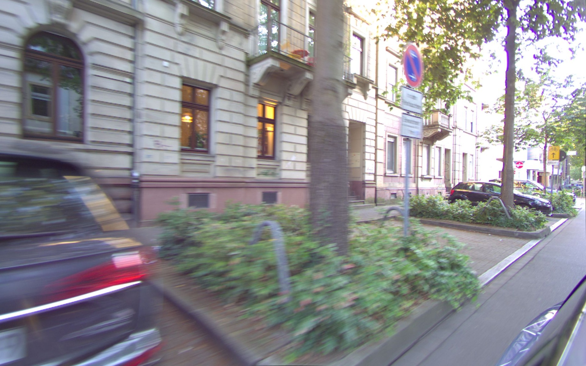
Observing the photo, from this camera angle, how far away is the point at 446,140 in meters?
20.5

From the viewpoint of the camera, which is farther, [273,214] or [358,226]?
[358,226]

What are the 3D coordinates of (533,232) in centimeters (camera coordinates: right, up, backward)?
(663, -139, -820)

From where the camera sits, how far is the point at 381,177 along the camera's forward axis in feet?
47.8

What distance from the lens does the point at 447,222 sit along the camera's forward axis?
9704 millimetres

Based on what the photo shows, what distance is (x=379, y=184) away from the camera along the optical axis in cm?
1442

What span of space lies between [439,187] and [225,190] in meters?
15.7

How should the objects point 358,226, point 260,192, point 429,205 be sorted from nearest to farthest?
point 358,226 → point 260,192 → point 429,205

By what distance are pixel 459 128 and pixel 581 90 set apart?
7461 millimetres

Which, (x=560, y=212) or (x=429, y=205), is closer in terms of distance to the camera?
(x=429, y=205)

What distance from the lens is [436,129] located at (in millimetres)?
16882

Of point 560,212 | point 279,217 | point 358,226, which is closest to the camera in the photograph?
point 279,217

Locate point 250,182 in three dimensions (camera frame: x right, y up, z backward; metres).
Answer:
(-1.20, -0.10, -9.35)

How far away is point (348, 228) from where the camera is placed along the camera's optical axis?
8.61 meters

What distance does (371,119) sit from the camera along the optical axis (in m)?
13.9

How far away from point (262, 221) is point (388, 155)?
11.8 meters

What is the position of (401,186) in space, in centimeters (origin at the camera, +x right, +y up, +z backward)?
(596, -35, -1605)

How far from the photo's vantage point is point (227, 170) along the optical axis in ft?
28.8

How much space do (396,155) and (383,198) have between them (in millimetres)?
2828

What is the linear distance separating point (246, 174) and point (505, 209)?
8.07 m

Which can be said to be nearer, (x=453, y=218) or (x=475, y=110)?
(x=453, y=218)

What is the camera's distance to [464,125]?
22503 millimetres

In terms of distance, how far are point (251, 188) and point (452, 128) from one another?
13975mm
